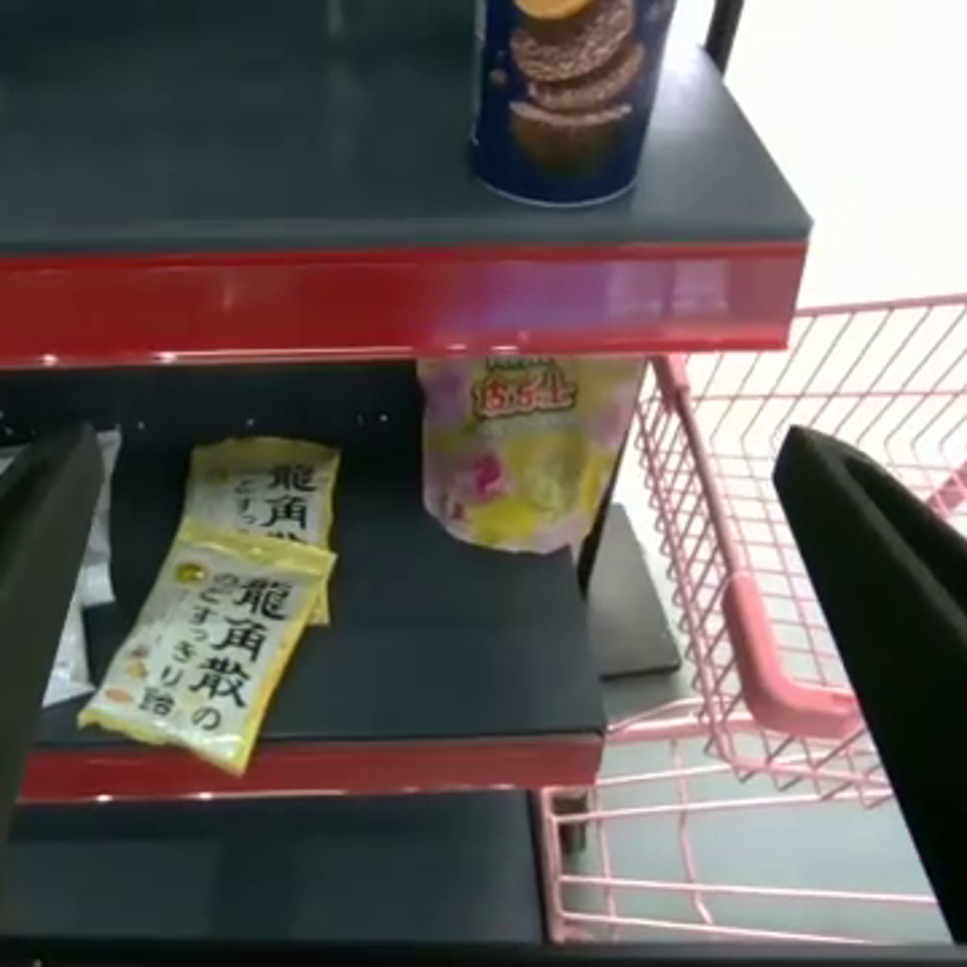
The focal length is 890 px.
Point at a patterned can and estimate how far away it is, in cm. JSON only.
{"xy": [570, 52], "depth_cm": 28.8}
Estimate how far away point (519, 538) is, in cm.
71.8
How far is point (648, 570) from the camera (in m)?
1.242
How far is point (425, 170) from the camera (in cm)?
34.6
